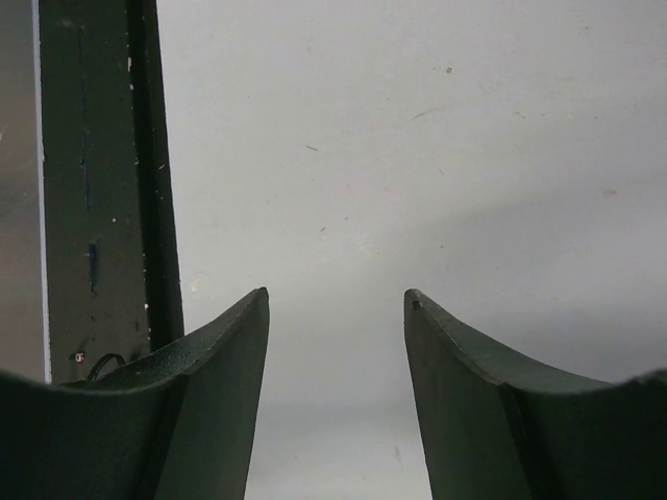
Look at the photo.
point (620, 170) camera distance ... 24.6 cm
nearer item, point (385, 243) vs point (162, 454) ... Point (162, 454)
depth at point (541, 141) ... 26.3 cm
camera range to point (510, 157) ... 26.8 cm
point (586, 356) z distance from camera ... 24.1 cm
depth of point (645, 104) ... 24.5 cm
